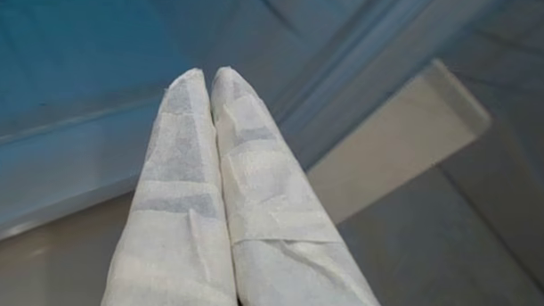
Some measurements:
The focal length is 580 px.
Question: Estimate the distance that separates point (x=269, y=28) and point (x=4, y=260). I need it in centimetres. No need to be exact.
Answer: ~28 centimetres

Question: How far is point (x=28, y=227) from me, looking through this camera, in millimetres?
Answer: ~423 millimetres

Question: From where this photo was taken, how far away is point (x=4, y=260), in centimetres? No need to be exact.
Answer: ~42 centimetres

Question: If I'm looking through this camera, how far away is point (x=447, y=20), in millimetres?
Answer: ~404 millimetres

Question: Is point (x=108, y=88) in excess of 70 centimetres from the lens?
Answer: no

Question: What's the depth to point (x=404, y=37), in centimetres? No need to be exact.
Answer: ~42 centimetres

